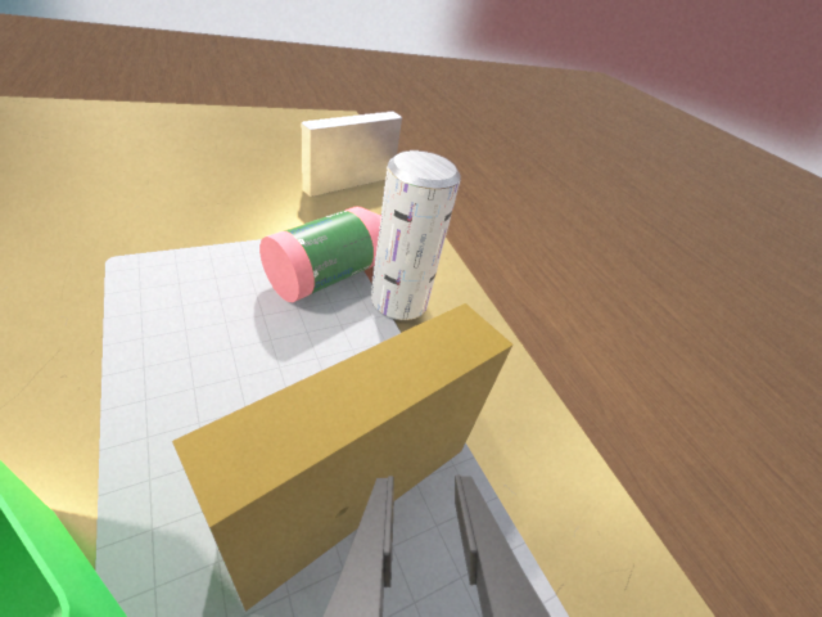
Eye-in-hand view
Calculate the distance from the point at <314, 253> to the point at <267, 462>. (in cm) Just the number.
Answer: 21.6
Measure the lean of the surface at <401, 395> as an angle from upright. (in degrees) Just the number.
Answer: 90
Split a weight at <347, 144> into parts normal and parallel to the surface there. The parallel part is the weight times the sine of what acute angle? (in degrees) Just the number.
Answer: 90
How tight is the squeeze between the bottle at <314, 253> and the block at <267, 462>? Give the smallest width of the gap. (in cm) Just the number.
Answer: 13.5
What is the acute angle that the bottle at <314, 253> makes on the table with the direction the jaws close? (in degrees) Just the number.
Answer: 44
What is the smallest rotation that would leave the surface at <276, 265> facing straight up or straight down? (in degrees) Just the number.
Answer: 90
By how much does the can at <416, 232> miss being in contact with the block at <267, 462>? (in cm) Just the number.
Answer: 9.2
